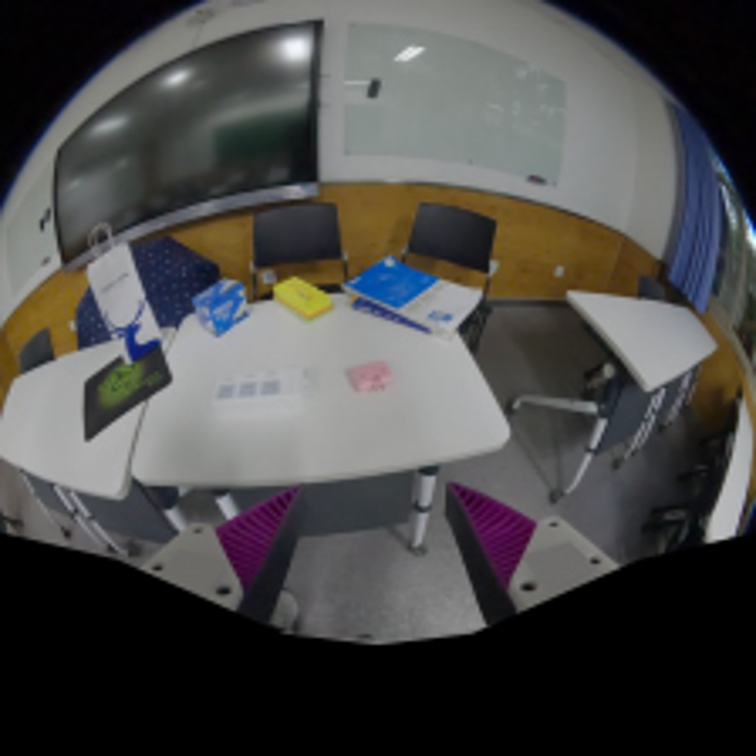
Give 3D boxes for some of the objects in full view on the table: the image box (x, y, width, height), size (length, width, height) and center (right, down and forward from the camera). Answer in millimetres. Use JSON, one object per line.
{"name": "pink sticky note pad", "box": [348, 361, 44, 31], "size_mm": [72, 49, 30], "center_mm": [-14, 1, 543]}

